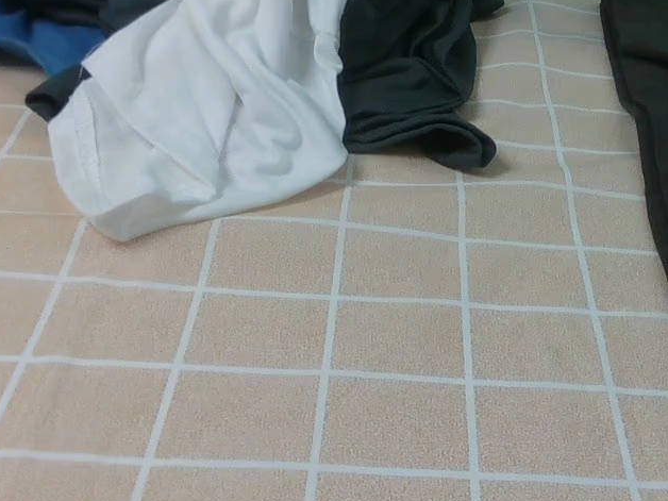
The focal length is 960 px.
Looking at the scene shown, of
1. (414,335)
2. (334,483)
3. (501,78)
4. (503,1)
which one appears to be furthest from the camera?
(503,1)

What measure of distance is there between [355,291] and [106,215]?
96 millimetres

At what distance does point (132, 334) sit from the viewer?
1.080 ft

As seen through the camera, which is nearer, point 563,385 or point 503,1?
point 563,385

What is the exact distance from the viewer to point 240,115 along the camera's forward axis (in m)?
0.416

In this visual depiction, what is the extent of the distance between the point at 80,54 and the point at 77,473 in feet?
0.789

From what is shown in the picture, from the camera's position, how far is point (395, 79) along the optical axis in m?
0.461

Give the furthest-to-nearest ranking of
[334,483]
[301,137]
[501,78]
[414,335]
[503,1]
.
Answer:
1. [503,1]
2. [501,78]
3. [301,137]
4. [414,335]
5. [334,483]

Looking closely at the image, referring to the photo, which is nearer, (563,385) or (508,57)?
(563,385)

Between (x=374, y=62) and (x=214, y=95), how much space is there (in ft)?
0.288

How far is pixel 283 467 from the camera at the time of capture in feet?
0.934

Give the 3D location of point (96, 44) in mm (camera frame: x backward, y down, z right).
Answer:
(-470, -97, -111)

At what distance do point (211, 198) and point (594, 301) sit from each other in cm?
15.4

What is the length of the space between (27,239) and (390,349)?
5.62 inches

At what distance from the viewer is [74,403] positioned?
30.4cm

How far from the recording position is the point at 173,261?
0.361 metres

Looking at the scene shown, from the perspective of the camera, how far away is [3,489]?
0.279m

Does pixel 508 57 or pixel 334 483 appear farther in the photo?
pixel 508 57

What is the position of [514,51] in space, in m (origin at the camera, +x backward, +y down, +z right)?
(-0.510, -0.108, 0.097)

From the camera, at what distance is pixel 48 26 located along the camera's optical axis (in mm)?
484

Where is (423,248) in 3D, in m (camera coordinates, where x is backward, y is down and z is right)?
(-0.368, -0.001, 0.034)

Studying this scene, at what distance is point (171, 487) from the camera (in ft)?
0.913

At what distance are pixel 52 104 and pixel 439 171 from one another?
16.6 centimetres
